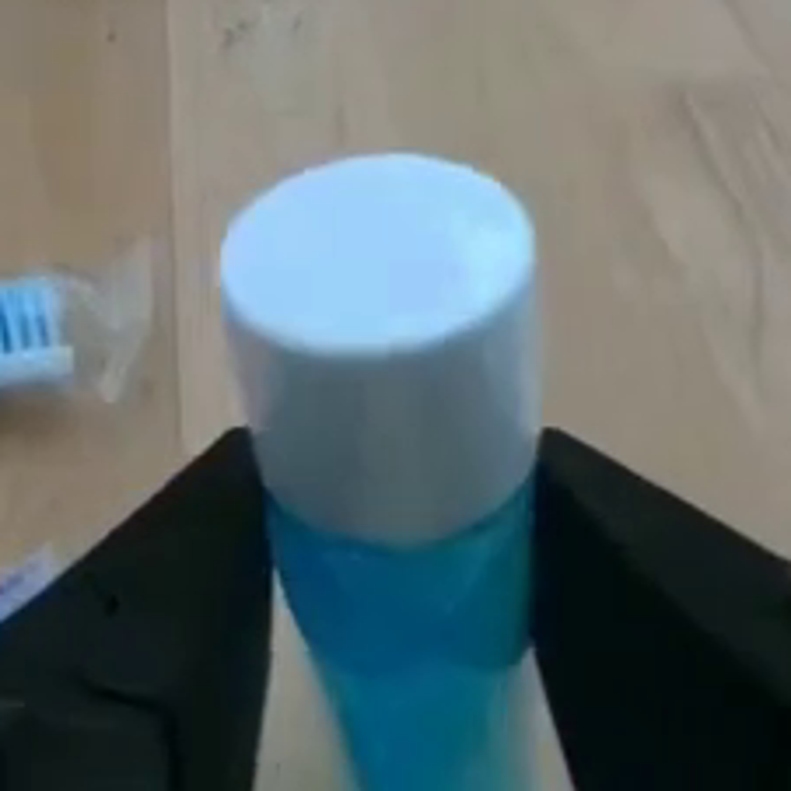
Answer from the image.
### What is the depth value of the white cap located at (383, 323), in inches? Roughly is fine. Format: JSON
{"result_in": 3}

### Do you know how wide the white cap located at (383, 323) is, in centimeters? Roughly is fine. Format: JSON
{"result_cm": 2}

